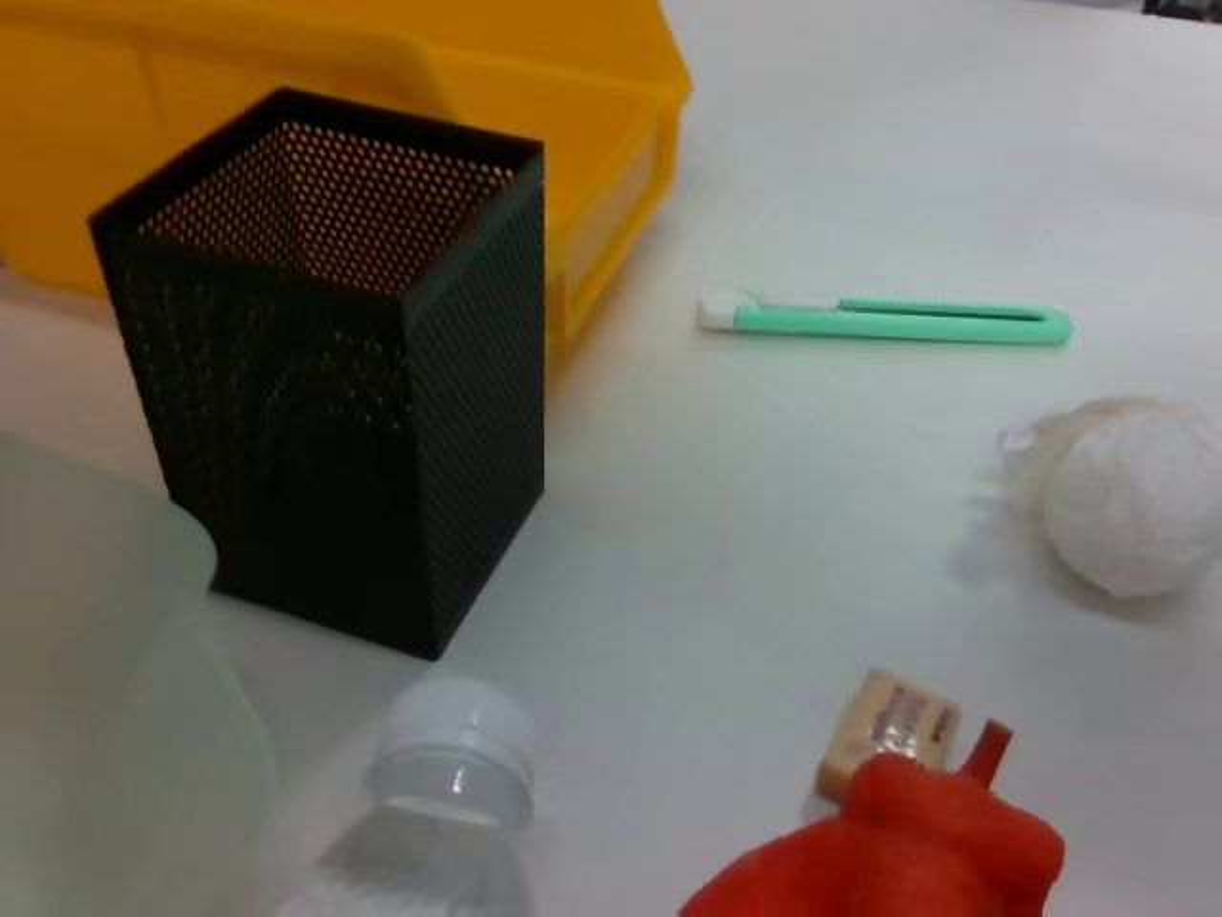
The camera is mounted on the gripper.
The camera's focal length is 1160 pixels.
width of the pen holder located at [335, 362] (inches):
4
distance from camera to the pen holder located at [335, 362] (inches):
9
